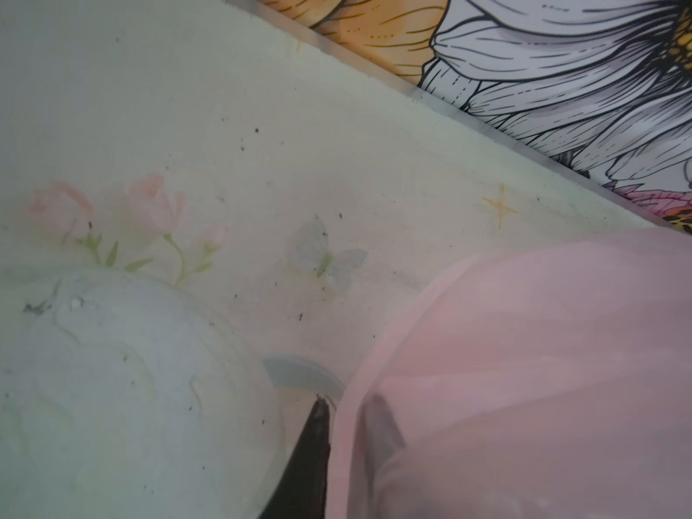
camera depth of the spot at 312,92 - 188 mm.
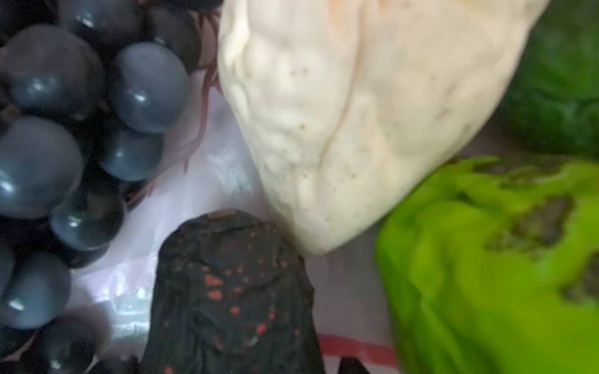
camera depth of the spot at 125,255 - 104 mm.
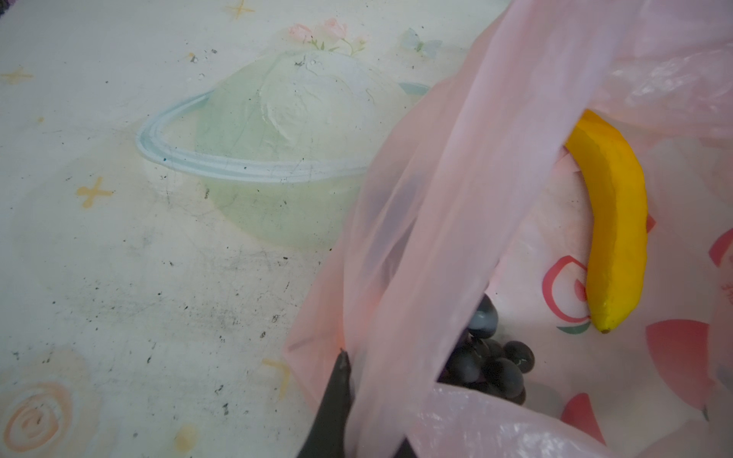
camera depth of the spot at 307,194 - 207 mm.
